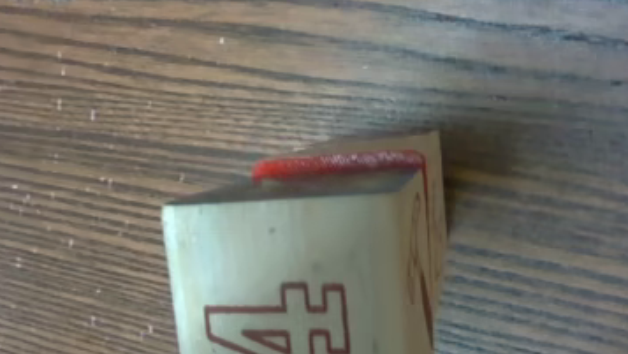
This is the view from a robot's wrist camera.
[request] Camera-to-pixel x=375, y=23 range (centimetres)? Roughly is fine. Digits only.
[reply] 15
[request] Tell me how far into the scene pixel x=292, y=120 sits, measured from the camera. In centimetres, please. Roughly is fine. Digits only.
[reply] 16
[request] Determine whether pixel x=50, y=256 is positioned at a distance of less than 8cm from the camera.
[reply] No
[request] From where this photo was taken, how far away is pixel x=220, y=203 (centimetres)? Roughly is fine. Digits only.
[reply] 6
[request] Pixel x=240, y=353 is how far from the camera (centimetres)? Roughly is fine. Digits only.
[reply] 7
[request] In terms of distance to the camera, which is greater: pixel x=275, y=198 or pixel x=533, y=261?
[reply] pixel x=533, y=261
